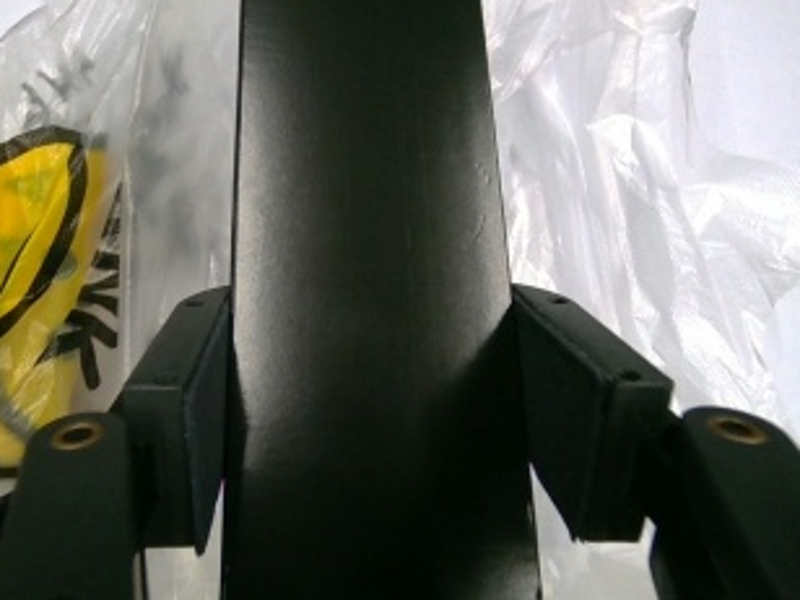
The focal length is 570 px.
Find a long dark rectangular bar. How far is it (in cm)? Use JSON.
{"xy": [380, 489], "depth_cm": 8.2}
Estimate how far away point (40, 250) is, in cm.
18.1
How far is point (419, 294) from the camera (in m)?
0.091
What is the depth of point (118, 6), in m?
0.208
